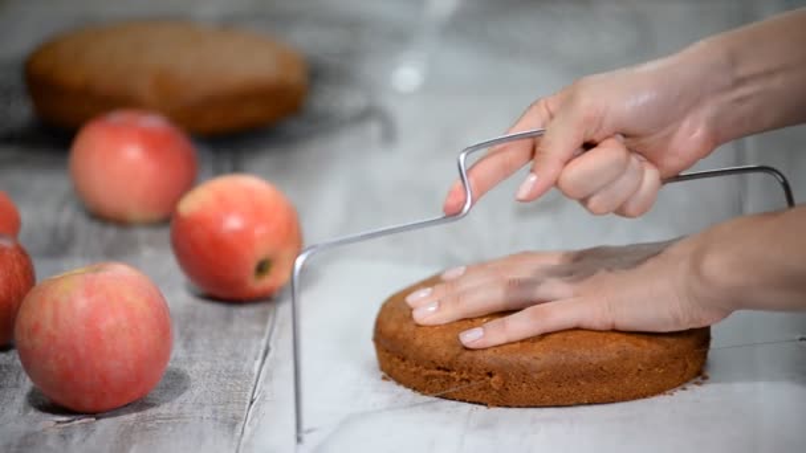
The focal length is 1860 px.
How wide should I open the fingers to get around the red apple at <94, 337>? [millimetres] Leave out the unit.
77
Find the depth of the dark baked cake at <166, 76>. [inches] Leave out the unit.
53.6
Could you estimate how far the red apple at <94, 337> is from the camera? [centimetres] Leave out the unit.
92.2
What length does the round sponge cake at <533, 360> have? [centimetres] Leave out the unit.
16.3
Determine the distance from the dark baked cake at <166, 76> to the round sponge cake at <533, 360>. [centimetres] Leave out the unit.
52.6
